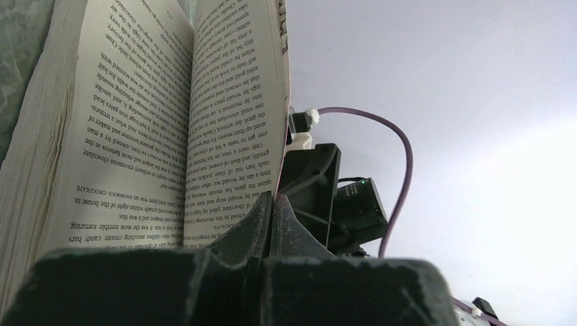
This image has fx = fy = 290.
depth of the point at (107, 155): 6.3 inches
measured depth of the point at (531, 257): 23.4 inches
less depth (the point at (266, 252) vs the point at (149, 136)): the point at (266, 252)
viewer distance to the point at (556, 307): 26.0 inches
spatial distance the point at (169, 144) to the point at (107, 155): 2.3 inches
